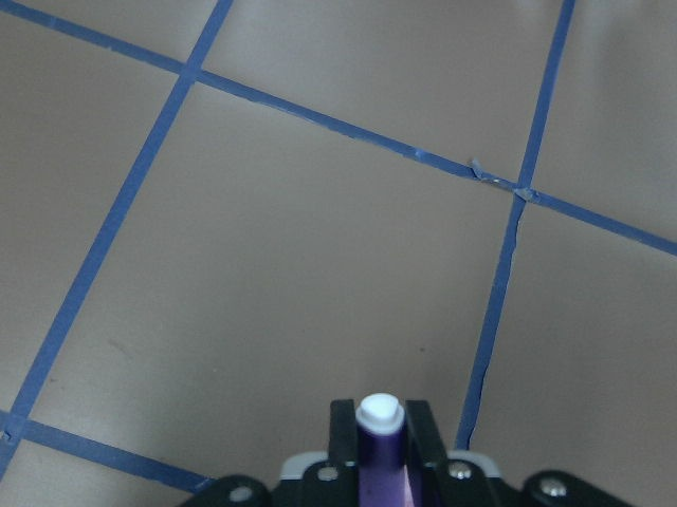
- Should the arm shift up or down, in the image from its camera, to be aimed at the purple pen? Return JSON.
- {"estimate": "up"}
